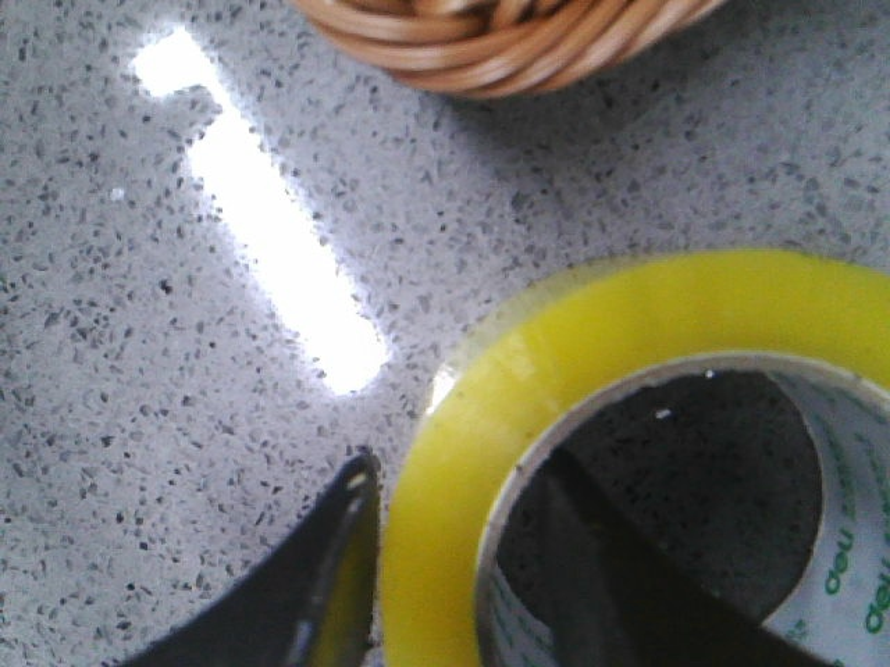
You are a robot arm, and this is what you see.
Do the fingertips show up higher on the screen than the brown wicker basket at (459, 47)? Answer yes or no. No.
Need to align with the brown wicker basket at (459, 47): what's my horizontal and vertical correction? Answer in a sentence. The move is 0.0 centimetres to the right and 7.3 centimetres up.
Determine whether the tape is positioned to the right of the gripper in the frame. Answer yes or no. yes
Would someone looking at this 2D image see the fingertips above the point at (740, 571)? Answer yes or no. Yes.
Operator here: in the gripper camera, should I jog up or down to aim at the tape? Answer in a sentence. Go up to aim at the tape.
